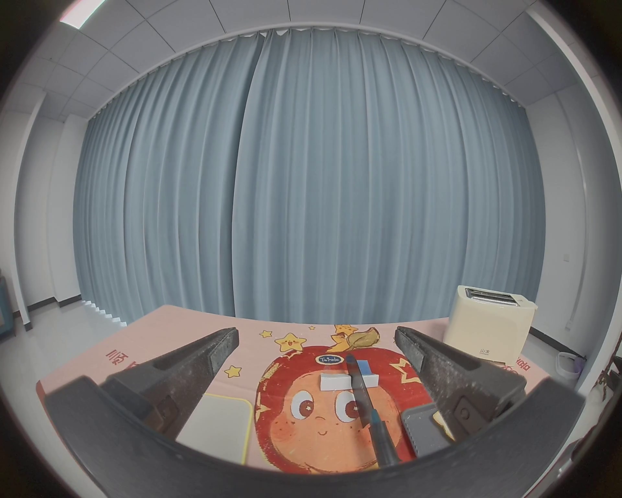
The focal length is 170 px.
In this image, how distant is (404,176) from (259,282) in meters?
1.132

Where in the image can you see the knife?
(369, 408)

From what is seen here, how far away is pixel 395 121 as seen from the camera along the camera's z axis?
2.890 feet

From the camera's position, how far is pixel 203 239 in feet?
3.275

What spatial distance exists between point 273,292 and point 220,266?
37.8 centimetres

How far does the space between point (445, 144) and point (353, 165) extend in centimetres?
74.8

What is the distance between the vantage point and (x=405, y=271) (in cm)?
101.7

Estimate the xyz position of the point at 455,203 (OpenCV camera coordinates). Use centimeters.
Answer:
(101.4, -31.9, 93.7)

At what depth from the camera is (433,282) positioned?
101.5cm

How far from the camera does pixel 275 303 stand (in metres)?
1.051

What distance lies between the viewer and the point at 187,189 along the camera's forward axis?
968mm

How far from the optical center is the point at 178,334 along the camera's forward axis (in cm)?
38.2

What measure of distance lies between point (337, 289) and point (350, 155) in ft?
2.687

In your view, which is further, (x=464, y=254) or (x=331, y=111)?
(x=464, y=254)

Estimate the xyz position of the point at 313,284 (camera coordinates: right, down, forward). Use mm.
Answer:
(15, 218, 1024)

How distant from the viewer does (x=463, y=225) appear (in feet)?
3.125

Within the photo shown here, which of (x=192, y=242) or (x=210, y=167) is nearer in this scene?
(x=210, y=167)
